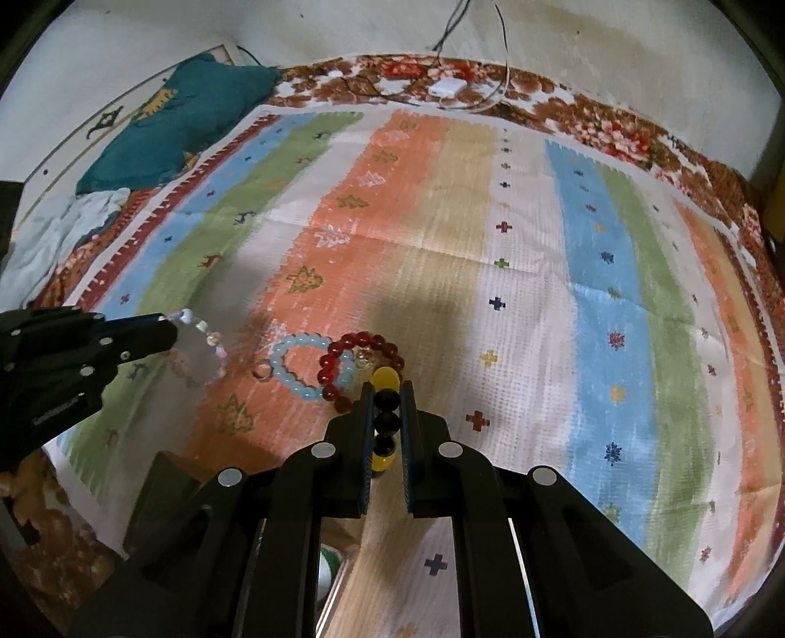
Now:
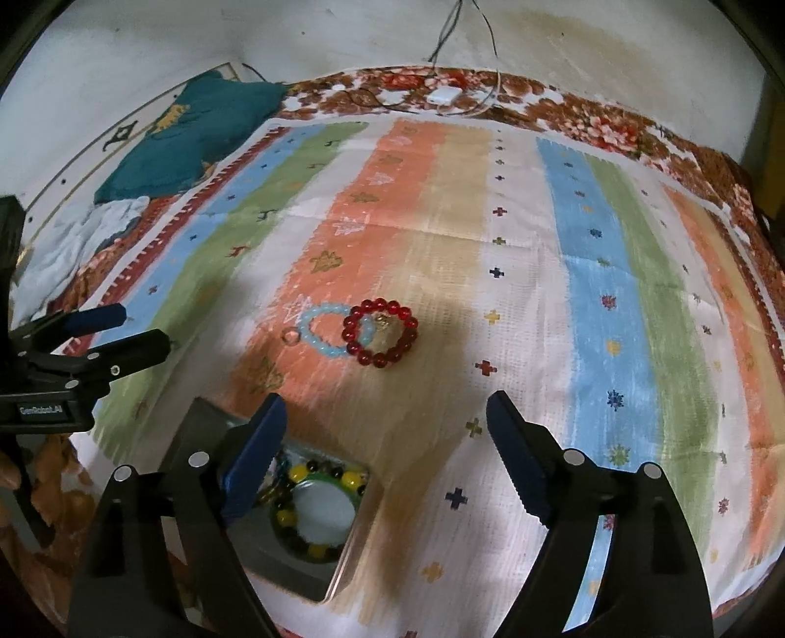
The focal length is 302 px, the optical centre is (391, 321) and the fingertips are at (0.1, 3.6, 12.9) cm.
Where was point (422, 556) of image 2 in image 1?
[397, 619]
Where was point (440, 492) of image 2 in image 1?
[419, 559]
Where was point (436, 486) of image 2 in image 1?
[416, 553]
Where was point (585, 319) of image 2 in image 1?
[590, 362]
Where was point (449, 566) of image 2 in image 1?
[425, 626]
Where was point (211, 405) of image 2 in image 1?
[173, 454]
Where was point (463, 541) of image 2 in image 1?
[440, 604]
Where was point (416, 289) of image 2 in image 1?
[404, 321]
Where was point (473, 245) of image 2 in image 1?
[471, 266]
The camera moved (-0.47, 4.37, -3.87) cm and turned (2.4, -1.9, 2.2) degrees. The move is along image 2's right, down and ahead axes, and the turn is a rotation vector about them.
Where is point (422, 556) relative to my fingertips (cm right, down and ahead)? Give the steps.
Match in image 1: (397, 619)
Lens distortion: too large to triangulate
Depth: about 16.2 cm
Right of the camera: about 2.2 cm
Down from the camera: about 16.3 cm
From the fingertips = (right, down, depth) - fingertips = (2.2, 16.3, 16.2) - (0.1, 3.6, 12.9) = (2.1, 12.7, 3.3) cm
Between the fingers? no
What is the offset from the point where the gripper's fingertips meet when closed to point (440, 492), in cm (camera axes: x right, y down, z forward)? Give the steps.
Match in image 1: (419, 559)
Lens distortion: too large to triangulate
Depth: about 18.7 cm
Right of the camera: about 3.5 cm
Down from the camera: about 12.1 cm
From the fingertips = (right, down, depth) - fingertips = (3.5, 12.1, 18.7) - (0.1, 3.6, 12.9) = (3.4, 8.5, 5.8) cm
Between the fingers? no
